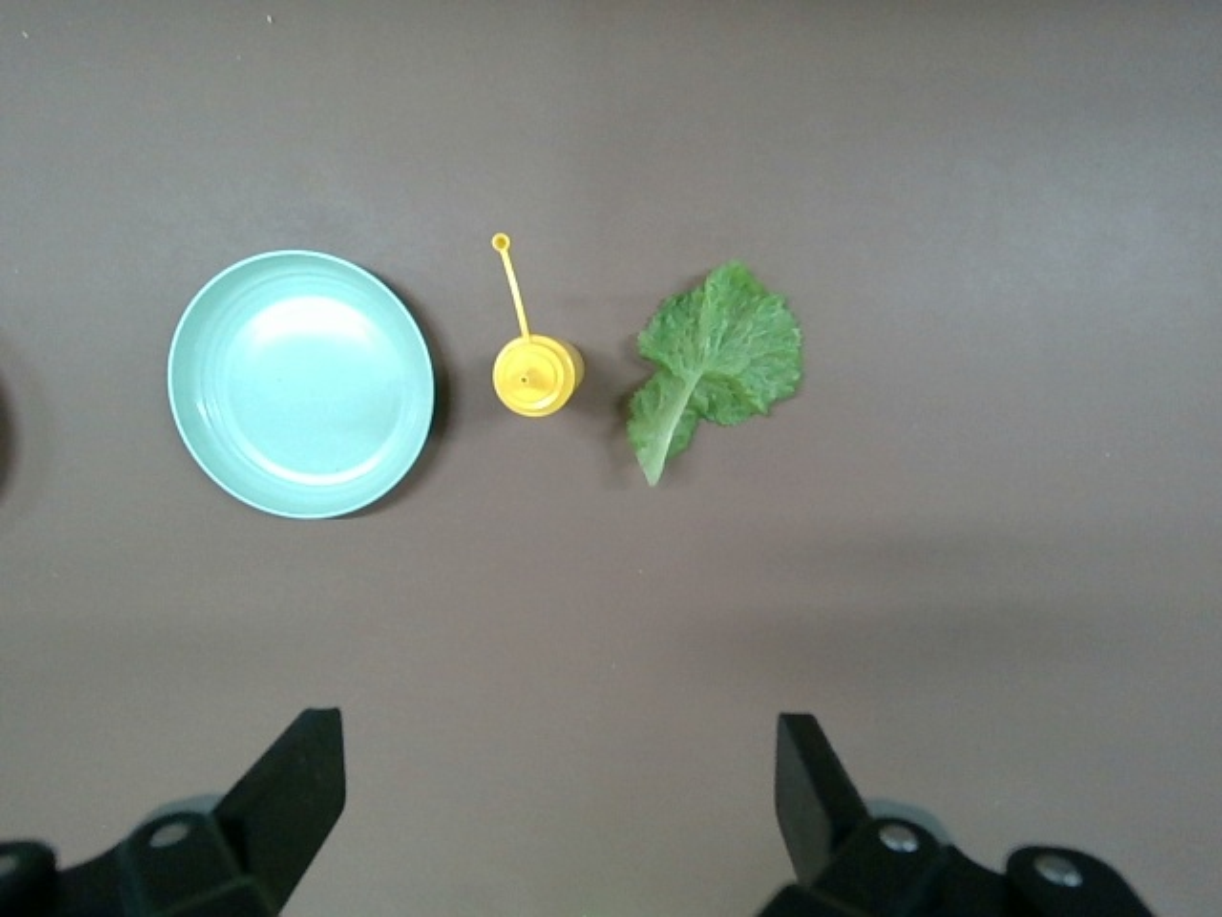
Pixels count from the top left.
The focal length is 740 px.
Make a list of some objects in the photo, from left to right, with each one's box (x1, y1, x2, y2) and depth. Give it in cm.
turquoise plate: [168, 250, 433, 518], 56.6 cm
yellow squeeze bottle: [491, 233, 584, 416], 42.1 cm
green lettuce leaf: [628, 262, 802, 485], 54.8 cm

